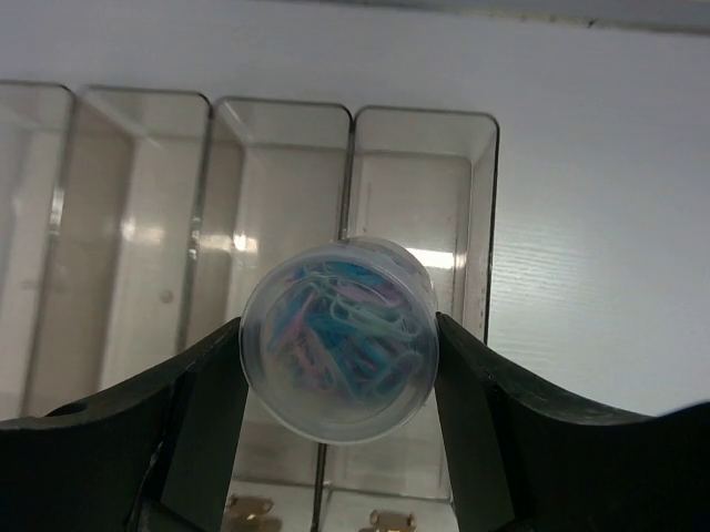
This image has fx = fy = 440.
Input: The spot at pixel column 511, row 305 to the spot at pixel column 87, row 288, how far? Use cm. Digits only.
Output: 28.6
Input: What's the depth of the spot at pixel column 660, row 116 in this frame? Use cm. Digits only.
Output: 29.9
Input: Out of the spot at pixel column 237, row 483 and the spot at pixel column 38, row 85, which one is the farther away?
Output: spot at pixel column 38, row 85
